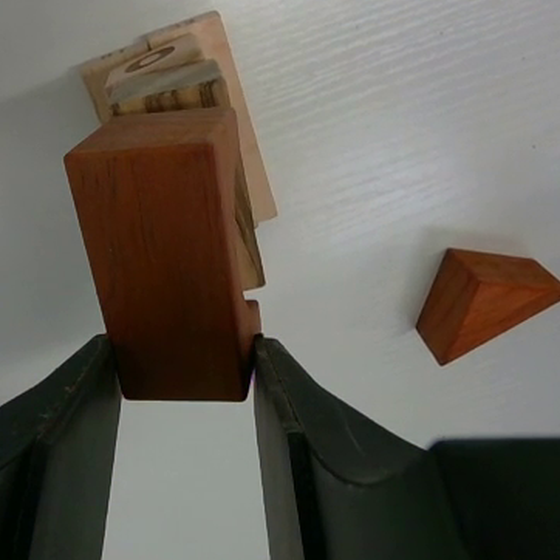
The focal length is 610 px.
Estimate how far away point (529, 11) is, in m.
0.21
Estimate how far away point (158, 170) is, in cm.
11.2
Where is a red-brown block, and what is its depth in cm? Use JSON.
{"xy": [483, 293], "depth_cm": 23.3}
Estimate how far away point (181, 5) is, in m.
0.20
